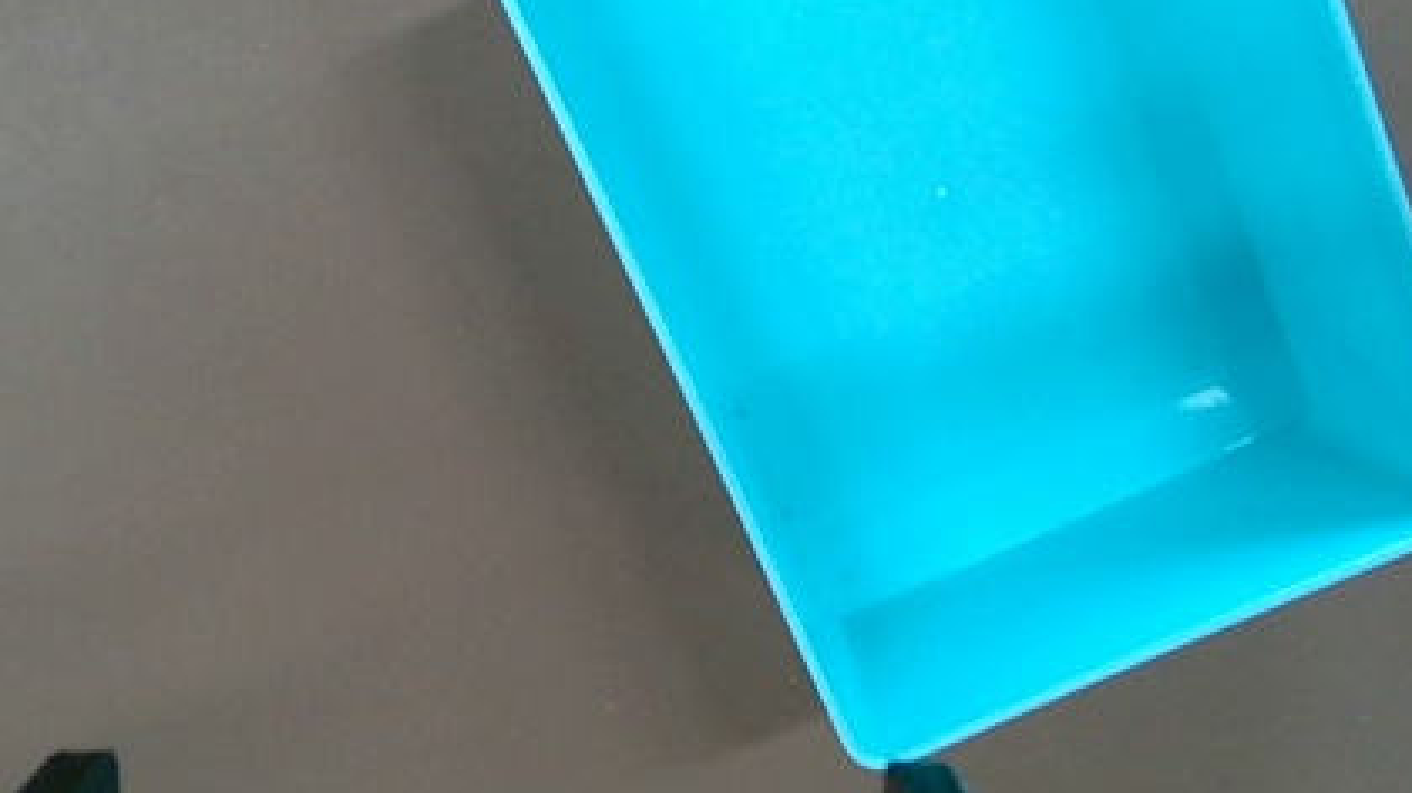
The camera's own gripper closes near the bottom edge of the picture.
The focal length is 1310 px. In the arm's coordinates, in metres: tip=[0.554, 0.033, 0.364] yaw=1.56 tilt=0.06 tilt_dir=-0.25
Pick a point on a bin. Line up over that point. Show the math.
Bin: at (626, 132)
Spot straight below the gripper: (575, 312)
Error right in the picture ≈ 0.021 m
Error up in the picture ≈ 0.072 m
Picture right, in the arm's axes = (cos(yaw), sin(yaw)) = (cos(1.56), sin(1.56)) = (0.011, 1.000)
Picture up, in the arm's axes = (-sin(yaw), cos(yaw)) = (-1.000, 0.011)
Move = error right × picture right + error up × picture up = 0.021 × (0.011, 1.000) + 0.072 × (-1.000, 0.011) = (-0.072, 0.022) m
New position = tip + move = (0.554, 0.033) + (-0.072, 0.022) = (0.482, 0.055) m
Distance to move = √((-0.072)² + 0.022²) = 0.075 m
Lined up to begin with (within 0.02 m)? 0.075 ≥ 0.02, so no
